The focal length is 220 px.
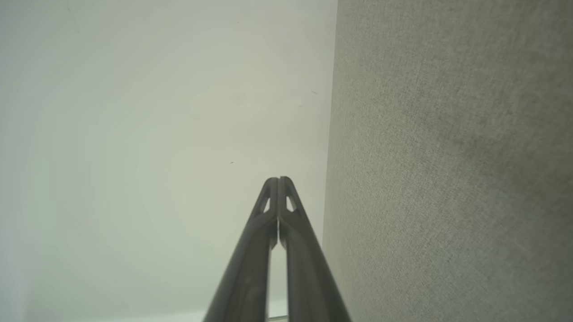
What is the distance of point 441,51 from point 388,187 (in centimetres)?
12.1

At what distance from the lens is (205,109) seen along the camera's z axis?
1.650 feet

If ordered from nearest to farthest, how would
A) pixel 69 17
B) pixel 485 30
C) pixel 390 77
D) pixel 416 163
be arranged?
pixel 485 30 < pixel 416 163 < pixel 390 77 < pixel 69 17

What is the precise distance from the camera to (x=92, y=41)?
1.391 feet

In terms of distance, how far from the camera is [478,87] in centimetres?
12.2

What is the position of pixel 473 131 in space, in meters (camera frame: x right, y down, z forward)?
(0.108, -0.017, 0.126)

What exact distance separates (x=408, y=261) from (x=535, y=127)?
0.14 metres

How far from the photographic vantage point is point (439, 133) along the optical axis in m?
0.15

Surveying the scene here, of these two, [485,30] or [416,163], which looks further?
[416,163]

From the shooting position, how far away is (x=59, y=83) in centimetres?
43.8

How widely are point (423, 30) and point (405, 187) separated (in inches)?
4.76

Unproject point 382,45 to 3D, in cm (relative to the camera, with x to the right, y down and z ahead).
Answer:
(9.5, -11.5, 22.6)

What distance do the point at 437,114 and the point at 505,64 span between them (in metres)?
0.05

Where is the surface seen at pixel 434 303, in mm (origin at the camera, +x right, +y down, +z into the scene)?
(111, 106, 153)

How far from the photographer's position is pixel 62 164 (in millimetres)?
491

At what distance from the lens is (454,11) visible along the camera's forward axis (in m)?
0.14

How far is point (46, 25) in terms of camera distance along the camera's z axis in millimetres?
401

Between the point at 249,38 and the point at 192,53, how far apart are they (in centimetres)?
11.8

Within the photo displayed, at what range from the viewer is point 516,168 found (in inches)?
4.06

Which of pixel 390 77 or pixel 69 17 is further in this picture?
pixel 69 17

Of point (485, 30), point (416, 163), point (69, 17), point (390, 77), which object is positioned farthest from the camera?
point (69, 17)

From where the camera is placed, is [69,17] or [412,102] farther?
[69,17]

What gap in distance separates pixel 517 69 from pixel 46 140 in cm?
73.6
